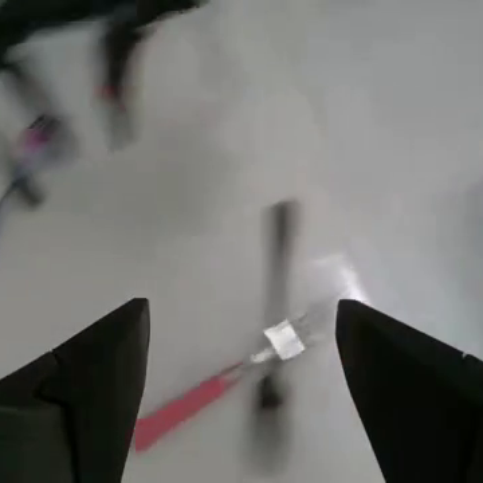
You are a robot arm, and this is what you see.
Input: Forward distance along the tool axis, fingertips to the pink handle @ (x=175, y=413)?
A: 168 millimeters B: 89 millimeters
Output: A
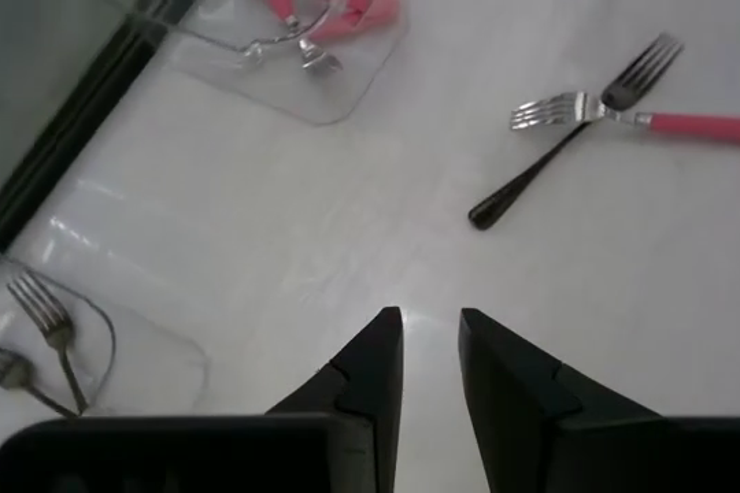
Input: Forward distance along the tool axis, fingertips to the dark grey fork @ (x=633, y=82)?
A: 147 millimeters B: 272 millimeters
Output: B
